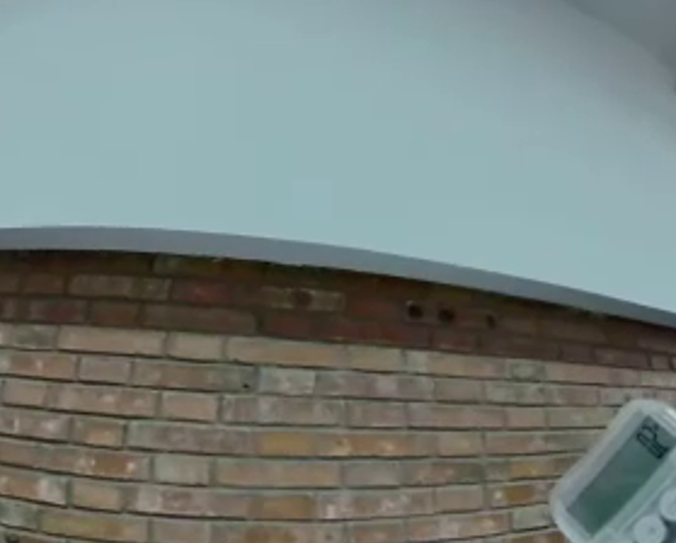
point (657, 386) vs point (153, 231), which is further away
Answer: point (657, 386)
What distance is there between point (657, 386) and point (662, 183) in centimeters? A rough figure will do. Just the number.
Answer: 70
What distance separates point (153, 231) from point (529, 42) in centimeters? A rough figure will do. Just the number.
Answer: 130
